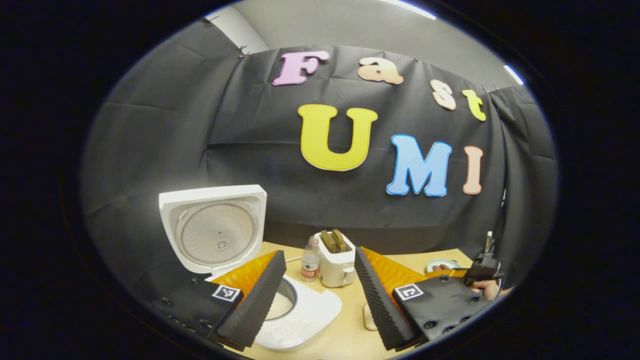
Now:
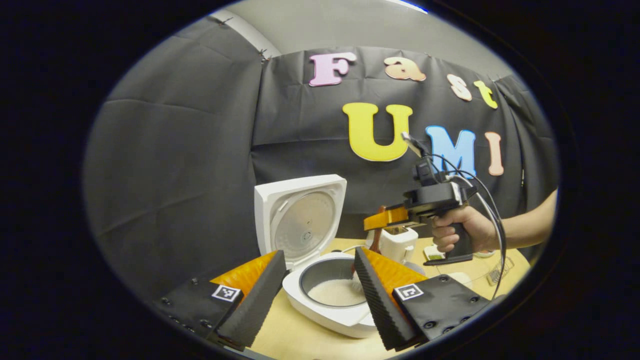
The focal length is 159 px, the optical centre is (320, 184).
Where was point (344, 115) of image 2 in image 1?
[298, 117]
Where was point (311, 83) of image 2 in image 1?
[274, 82]
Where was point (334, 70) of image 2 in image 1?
[301, 69]
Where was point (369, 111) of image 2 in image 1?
[326, 114]
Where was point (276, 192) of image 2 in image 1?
[172, 202]
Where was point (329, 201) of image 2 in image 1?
[244, 213]
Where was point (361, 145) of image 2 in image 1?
[312, 151]
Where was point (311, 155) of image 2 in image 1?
[260, 158]
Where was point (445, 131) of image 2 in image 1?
[415, 141]
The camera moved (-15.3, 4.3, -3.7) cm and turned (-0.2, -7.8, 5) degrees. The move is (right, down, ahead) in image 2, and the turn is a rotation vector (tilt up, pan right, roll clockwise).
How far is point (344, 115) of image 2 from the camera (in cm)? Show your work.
Same point in image 1: (298, 117)
Lens distortion: too large to triangulate
Estimated depth ~ 72.8 cm
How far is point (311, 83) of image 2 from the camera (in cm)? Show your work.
Same point in image 1: (274, 82)
Lens distortion: too large to triangulate
Estimated depth ~ 73.8 cm
